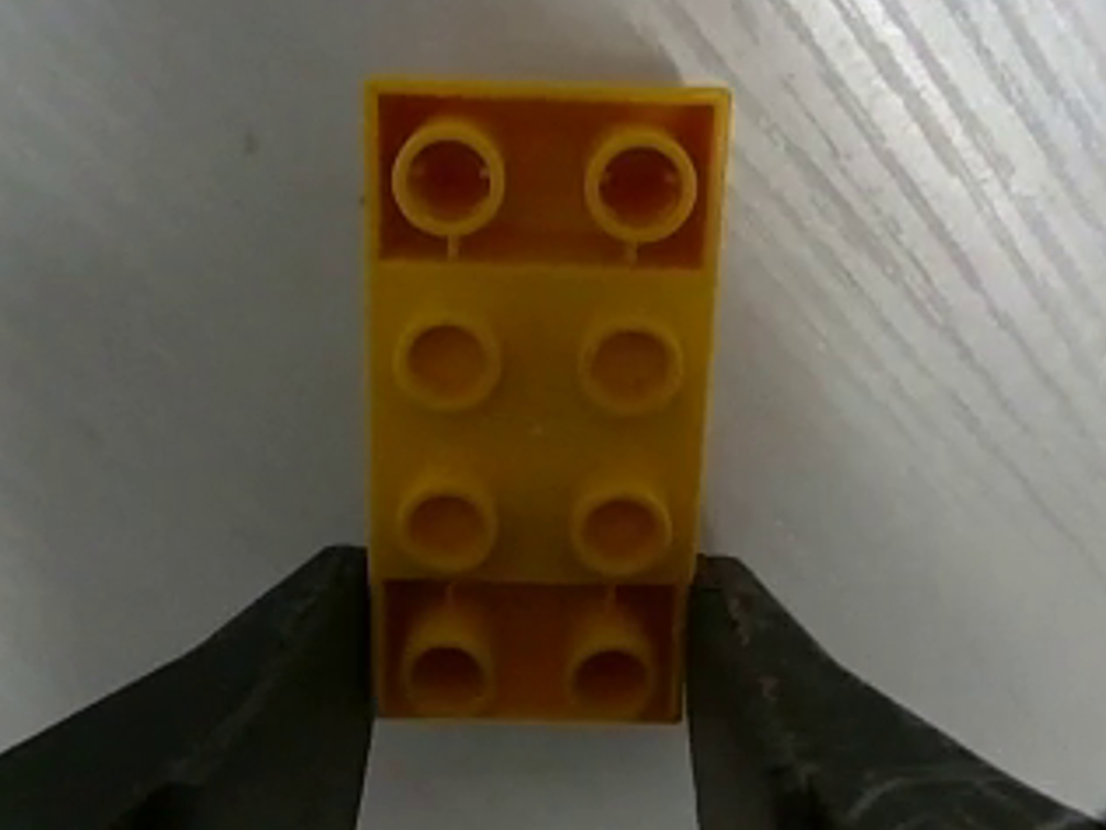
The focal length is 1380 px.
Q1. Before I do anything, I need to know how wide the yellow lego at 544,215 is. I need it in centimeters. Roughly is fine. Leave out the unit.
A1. 3

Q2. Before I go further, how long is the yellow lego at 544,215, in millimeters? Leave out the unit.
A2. 62

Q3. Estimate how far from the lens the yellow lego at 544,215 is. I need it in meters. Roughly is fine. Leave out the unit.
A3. 0.12

